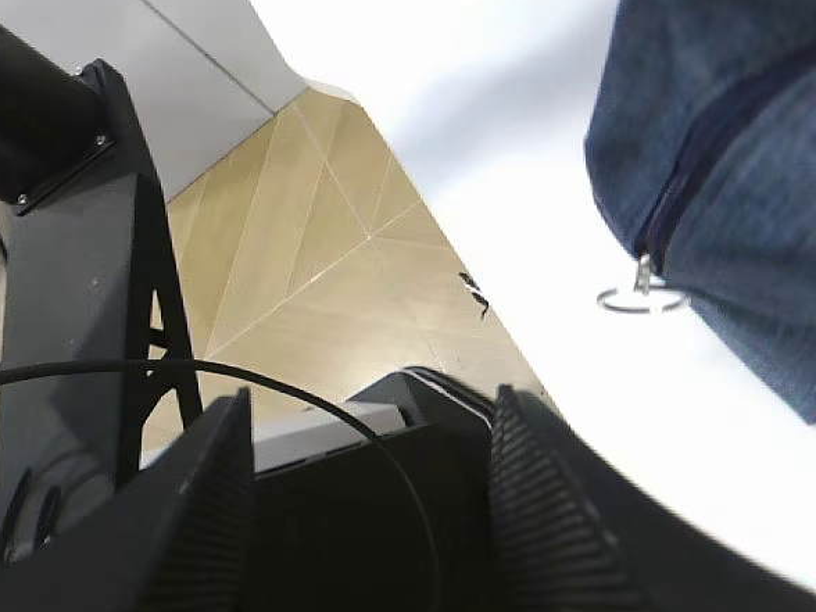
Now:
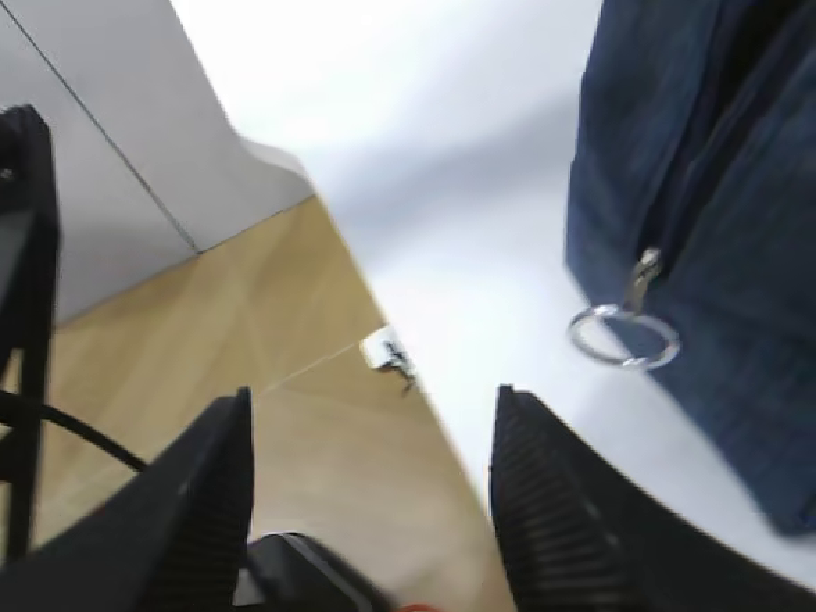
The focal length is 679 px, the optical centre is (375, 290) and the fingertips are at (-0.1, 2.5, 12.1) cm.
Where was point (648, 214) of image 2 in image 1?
[639, 233]
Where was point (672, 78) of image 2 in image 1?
[651, 151]
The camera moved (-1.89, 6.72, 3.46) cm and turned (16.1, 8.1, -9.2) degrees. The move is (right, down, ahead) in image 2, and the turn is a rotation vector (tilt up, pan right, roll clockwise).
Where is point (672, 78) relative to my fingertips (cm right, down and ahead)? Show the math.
In image 1: (651, 151)
Lens distortion: small
Without the rotation = (651, 151) rotated by (-16.1, -8.1, 9.2) degrees = (545, 381)
Parallax in y = 381 - 78 = 303 px
Pixels from centre = 381 - 290 = 91 px
Depth = (focal length * move down - pixels from centre * move ahead) / parallax = (679 * 6.72 - 91 * 3.46) / 303 = (4562.88 - 314.86) / 303 = 4248.02 / 303 = 14.0 cm
Right of the camera = (x - centre x) * depth / focal length = (672 - 375) * 14.0 / 679 = 6.1 cm
Down from the camera = (y - centre y) * depth / focal length = (78 - 290) * 14.0 / 679 = -4.4 cm
Offset = (right, down, depth) - fingertips = (6.1, -4.4, 14.0) - (-0.1, 2.5, 12.1) = (6.2, -6.9, 1.9) cm
Between the fingers? no
